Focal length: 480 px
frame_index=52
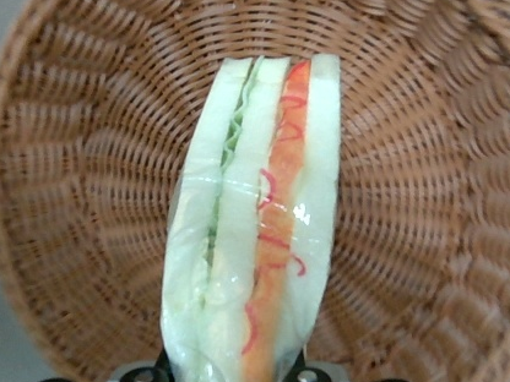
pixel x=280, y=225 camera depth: 6in
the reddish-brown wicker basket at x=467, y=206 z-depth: 10in
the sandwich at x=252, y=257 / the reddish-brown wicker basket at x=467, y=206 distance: 6in
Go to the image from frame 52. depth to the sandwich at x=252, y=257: 6in
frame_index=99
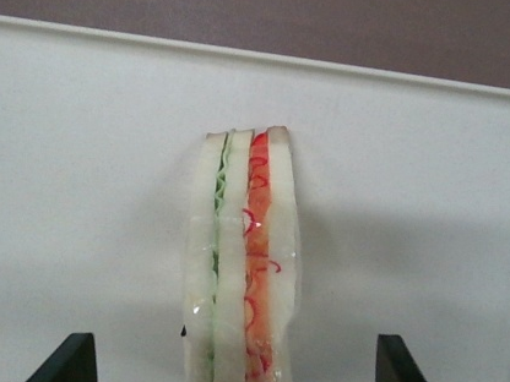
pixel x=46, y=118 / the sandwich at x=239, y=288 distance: 6in
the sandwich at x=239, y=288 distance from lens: 8in
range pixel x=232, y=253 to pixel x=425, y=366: 6in
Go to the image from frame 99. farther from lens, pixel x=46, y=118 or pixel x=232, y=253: pixel x=46, y=118
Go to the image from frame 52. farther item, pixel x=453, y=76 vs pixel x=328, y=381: pixel x=453, y=76
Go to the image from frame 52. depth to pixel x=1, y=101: 9in
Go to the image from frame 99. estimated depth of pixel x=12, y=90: 11in
